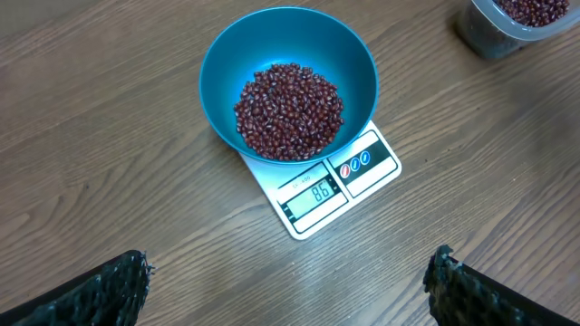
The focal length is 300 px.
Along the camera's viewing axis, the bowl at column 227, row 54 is 30.5 cm out.
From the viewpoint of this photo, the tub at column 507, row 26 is 33.7 cm away.
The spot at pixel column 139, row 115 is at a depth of 37.5 cm.
